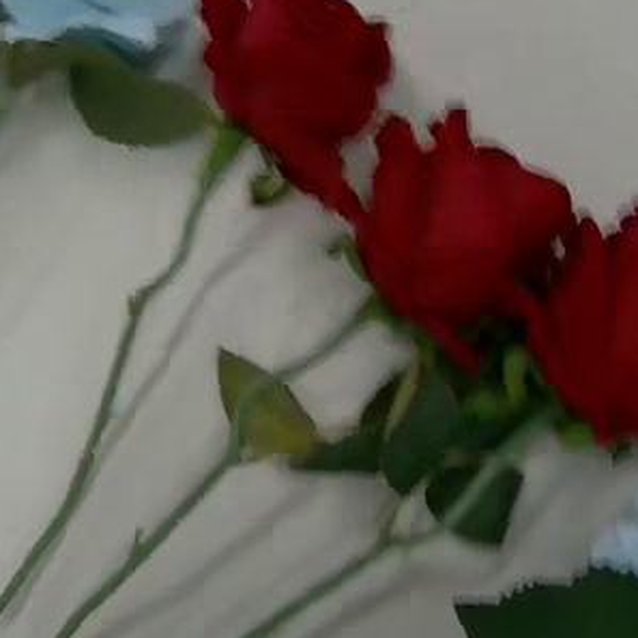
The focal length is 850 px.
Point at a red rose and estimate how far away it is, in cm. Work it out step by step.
Location: (293, 67)
Edges: (252, 133), (345, 2)
Apparent size = sqrt((345 - 252)**2 + (133 - 2)**2) = 161 px
Real size ~ 5.6 cm
Distance = focal length * real size / apparent size = 850 * 5.6 / 161 = 29.6 cm
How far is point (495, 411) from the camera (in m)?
0.294
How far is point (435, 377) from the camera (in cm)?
28.5
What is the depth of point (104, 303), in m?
0.395
